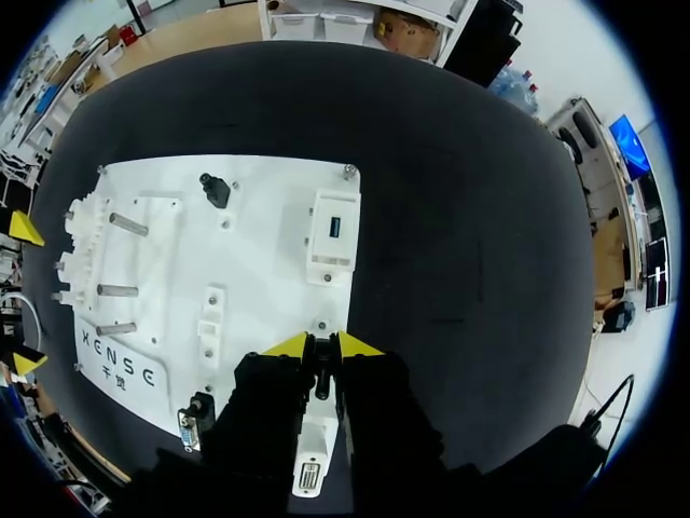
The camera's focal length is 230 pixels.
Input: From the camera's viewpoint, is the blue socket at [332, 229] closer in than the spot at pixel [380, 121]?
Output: yes
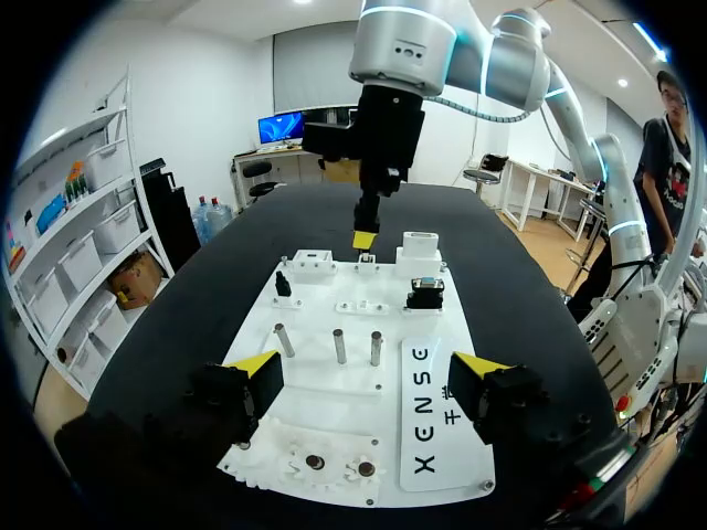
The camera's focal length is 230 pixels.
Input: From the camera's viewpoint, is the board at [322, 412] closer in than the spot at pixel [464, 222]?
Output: yes
